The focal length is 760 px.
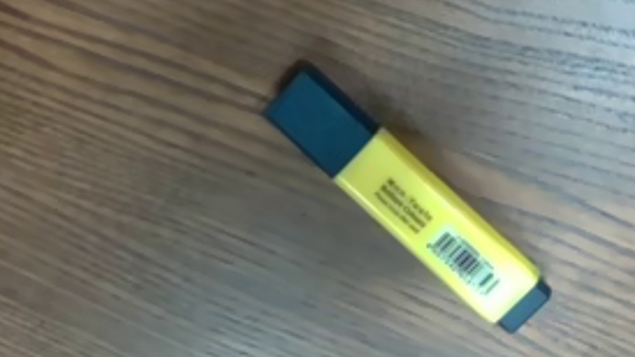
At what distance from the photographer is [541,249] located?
0.266 metres

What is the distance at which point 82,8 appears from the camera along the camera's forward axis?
271mm

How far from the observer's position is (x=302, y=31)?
0.261 m

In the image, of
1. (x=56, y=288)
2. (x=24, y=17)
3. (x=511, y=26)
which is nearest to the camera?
(x=511, y=26)

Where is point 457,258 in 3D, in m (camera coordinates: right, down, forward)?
(0.047, 0.027, 0.255)

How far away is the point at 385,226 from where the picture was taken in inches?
10.12

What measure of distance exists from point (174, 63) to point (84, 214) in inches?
2.65

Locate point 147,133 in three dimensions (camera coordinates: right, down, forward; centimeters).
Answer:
(-6.2, -1.7, 27.8)

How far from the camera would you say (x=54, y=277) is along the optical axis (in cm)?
29.6

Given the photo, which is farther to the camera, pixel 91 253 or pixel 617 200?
pixel 91 253

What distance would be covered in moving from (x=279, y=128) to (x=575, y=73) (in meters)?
0.103

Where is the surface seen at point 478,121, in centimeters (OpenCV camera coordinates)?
(5.6, -2.0, 25.9)

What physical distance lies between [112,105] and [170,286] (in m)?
0.071

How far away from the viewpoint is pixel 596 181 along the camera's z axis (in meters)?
0.258

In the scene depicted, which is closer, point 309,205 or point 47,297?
point 309,205

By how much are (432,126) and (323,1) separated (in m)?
0.058

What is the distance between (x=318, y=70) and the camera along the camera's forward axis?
263mm

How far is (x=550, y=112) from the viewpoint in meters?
0.255

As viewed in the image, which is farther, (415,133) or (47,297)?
(47,297)

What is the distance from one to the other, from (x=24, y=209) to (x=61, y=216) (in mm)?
15

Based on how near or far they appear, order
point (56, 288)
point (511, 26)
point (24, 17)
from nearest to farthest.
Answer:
1. point (511, 26)
2. point (24, 17)
3. point (56, 288)

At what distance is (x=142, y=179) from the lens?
28.2 cm

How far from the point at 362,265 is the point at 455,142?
0.184 ft
